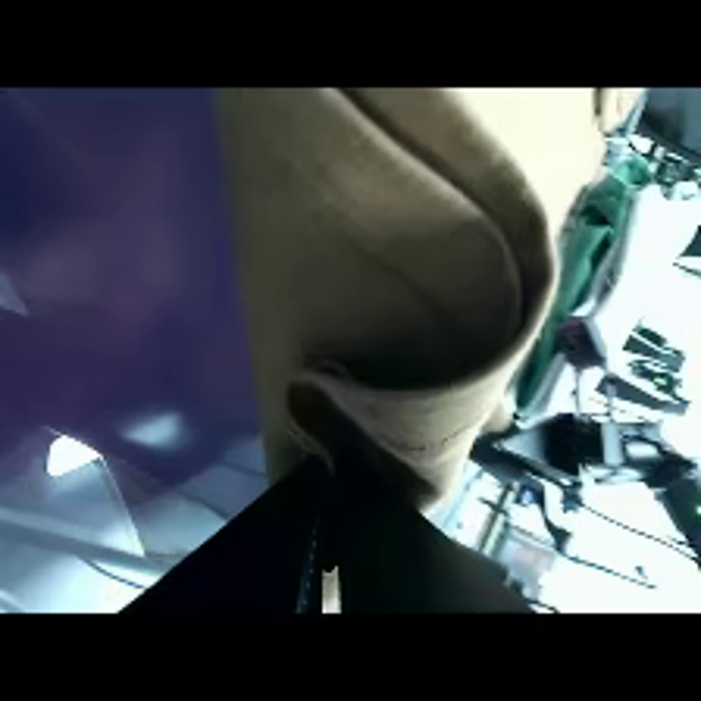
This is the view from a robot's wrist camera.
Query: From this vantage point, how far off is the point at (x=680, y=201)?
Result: The z-distance from the camera to the point at (x=680, y=201) is 31.8 inches.
